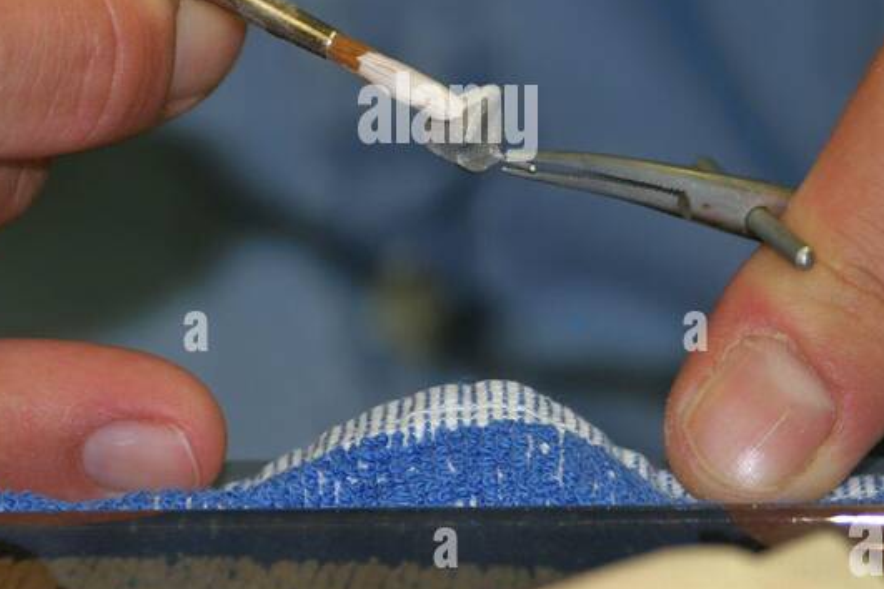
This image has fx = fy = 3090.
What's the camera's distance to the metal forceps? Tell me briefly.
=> About 32.3 centimetres from the camera.
